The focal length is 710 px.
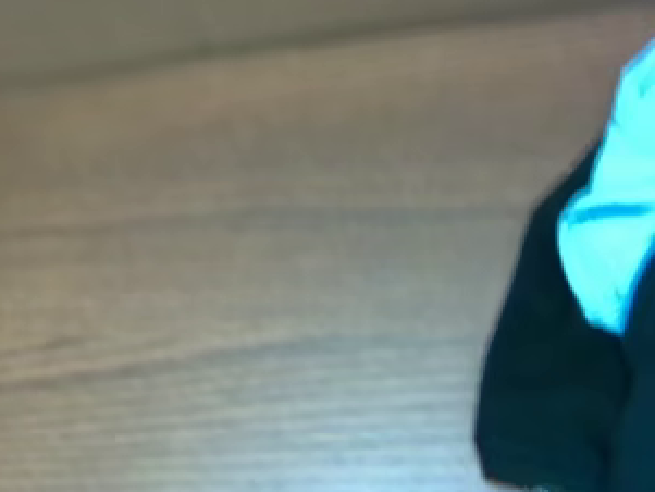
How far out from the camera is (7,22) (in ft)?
1.739

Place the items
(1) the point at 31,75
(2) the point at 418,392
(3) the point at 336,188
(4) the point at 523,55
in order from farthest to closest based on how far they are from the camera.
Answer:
(1) the point at 31,75 → (4) the point at 523,55 → (3) the point at 336,188 → (2) the point at 418,392

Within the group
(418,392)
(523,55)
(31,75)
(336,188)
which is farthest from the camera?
(31,75)

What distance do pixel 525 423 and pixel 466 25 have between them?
0.311 m

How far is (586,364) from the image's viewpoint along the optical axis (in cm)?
40.2

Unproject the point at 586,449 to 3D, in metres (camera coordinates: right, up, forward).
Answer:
(0.124, -0.101, 0.378)

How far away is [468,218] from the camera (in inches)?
18.55

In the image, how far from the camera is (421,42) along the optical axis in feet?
1.838

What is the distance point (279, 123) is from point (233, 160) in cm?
4.6

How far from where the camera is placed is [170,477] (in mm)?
391

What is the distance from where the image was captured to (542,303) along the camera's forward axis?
1.398 ft

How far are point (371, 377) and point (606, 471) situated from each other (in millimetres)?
122

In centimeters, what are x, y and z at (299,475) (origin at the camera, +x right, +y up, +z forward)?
(-1.6, -12.6, 38.9)

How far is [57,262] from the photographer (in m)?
0.477

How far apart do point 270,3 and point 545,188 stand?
23.6 centimetres

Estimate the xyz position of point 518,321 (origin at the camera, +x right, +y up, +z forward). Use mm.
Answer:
(103, -42, 422)

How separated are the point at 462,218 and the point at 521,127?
83mm

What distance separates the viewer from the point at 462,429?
15.70 inches

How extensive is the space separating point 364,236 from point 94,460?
22.0cm

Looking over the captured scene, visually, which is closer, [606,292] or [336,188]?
[606,292]

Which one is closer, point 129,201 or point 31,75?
point 129,201

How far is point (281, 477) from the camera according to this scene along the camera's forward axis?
0.389 metres

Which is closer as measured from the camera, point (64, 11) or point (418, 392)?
point (418, 392)
